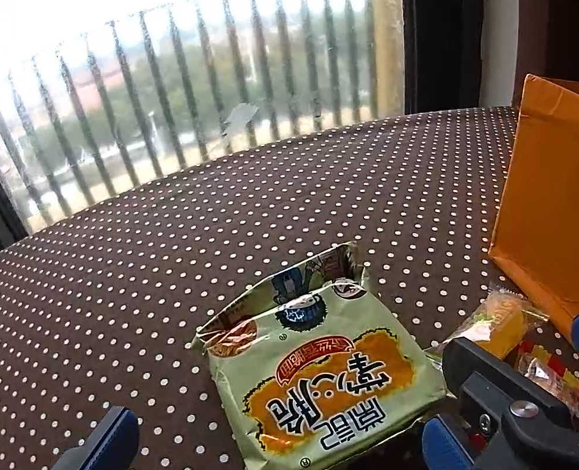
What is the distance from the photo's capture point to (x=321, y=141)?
322 millimetres

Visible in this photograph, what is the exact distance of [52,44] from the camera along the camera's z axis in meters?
0.347

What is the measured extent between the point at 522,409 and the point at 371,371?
0.059 meters

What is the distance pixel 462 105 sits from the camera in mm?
556

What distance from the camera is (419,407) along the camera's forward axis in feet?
0.353

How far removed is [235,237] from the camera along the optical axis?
0.729ft

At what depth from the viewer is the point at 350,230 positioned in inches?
8.52

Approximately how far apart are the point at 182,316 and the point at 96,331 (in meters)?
0.051

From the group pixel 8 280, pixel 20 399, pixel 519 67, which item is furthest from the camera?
pixel 519 67

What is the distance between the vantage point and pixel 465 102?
0.551m

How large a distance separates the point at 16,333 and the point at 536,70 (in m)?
0.717

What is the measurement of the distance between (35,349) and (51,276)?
0.070m

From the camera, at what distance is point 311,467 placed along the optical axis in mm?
96

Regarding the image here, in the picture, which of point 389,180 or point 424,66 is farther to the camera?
point 424,66

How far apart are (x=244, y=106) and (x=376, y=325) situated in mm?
468

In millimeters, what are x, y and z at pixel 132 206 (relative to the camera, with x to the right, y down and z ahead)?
(-126, -27, 276)

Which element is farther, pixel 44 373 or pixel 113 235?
pixel 113 235

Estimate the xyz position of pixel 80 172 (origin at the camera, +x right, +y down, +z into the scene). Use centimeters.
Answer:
(-29.8, -10.3, 46.1)

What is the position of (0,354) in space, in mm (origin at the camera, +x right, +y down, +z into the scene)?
(-183, 64, 166)

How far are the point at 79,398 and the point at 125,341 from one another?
1.51 inches

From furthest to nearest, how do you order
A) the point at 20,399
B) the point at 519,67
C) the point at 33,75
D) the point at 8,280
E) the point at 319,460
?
the point at 519,67 → the point at 33,75 → the point at 8,280 → the point at 20,399 → the point at 319,460

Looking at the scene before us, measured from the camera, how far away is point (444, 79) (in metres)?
0.533

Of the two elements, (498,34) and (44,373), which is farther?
(498,34)
